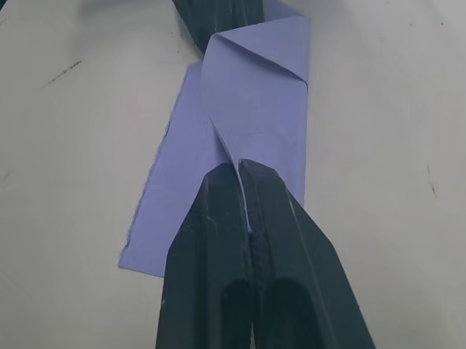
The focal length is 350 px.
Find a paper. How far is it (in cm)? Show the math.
Pixel: (242, 100)
Edge pixels: (170, 123), (303, 172)
Span in pixels = √((303 - 170)² + (172 - 123)²) = 142 px
True span ≈ 4.6 cm
Depth = focal length × true span / span in pixels = 350 × 4.6 / 142 = 11.3 cm
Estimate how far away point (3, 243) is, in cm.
9.2
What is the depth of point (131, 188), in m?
0.10
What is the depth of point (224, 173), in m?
0.09
